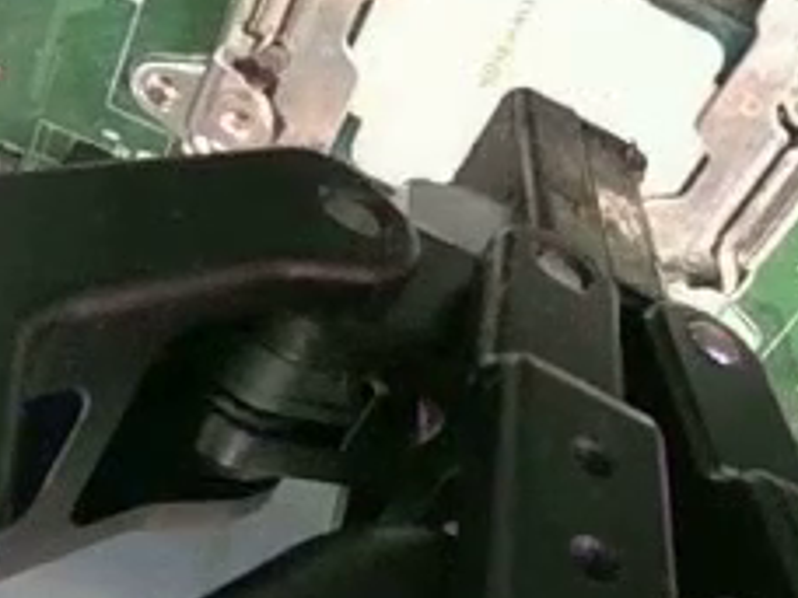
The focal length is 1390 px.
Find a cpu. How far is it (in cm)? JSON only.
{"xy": [481, 33], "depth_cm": 18.4}
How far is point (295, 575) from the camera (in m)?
0.084
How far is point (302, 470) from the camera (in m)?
0.114
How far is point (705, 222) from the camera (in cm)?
19.9
